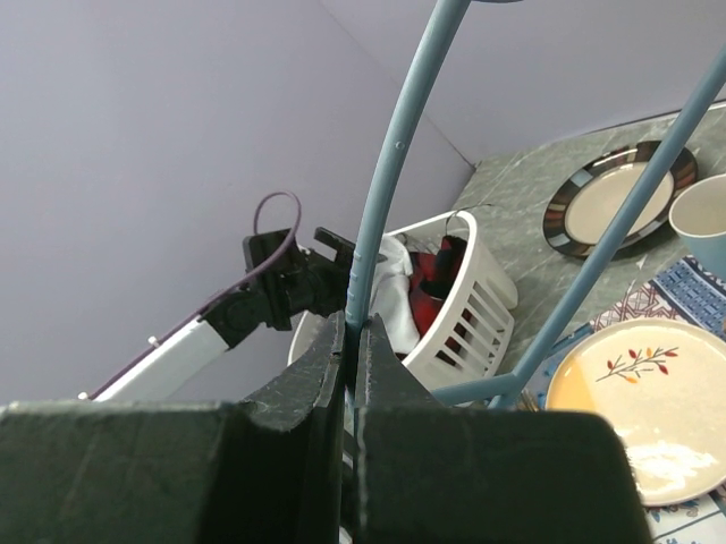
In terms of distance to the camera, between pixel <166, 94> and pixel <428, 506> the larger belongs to pixel <166, 94>.
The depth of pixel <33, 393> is 714 millimeters.
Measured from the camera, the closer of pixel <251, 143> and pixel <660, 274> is pixel <660, 274>.
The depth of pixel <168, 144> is 795 millimeters.
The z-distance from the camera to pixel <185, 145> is 809 millimeters.
